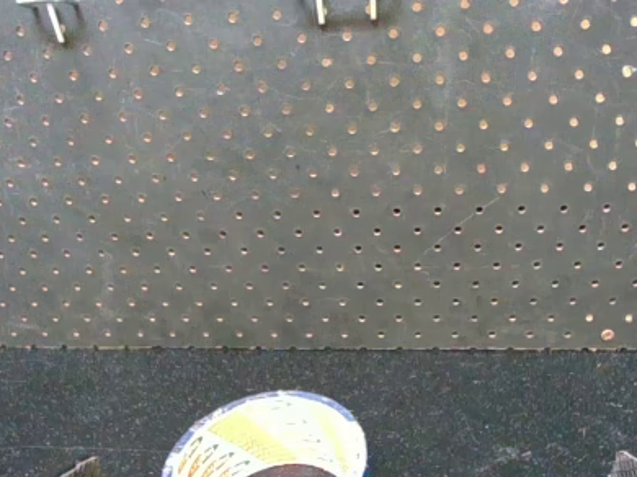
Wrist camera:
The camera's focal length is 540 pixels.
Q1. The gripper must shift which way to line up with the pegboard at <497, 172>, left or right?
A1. Easy: right.

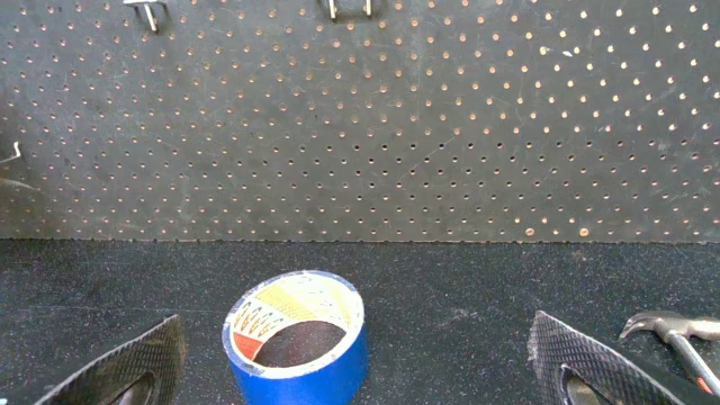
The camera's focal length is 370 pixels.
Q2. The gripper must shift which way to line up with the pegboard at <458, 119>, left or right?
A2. Easy: right.

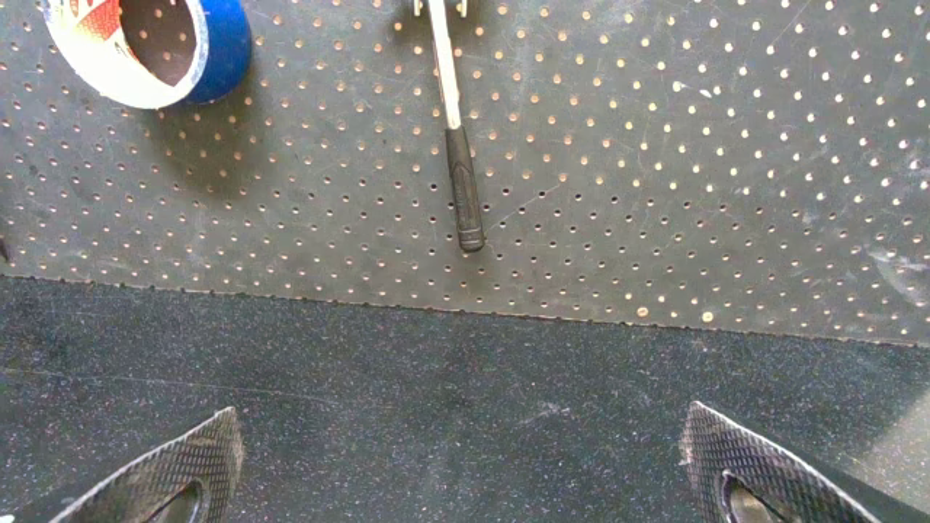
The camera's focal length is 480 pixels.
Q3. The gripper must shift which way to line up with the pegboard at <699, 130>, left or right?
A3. Easy: right.

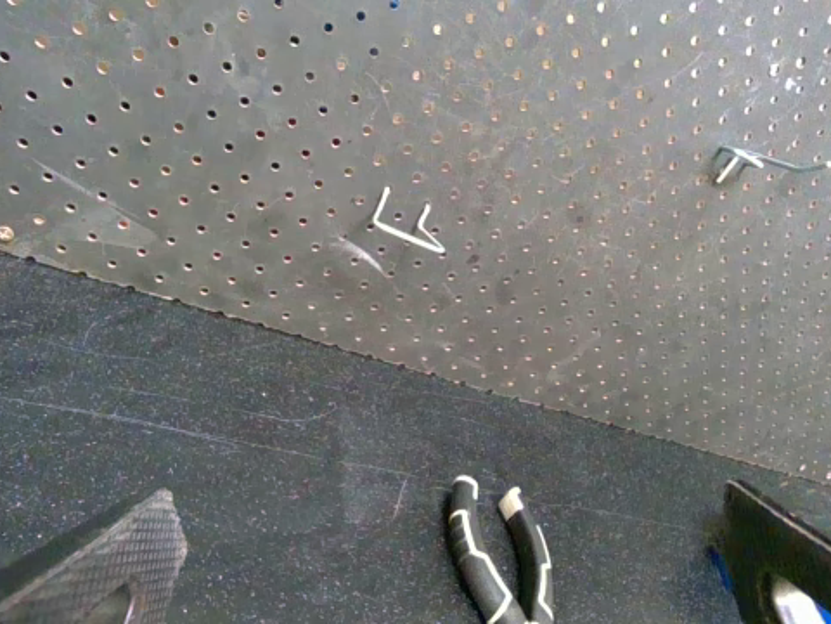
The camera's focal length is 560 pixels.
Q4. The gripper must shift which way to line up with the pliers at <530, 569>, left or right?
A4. Easy: right.

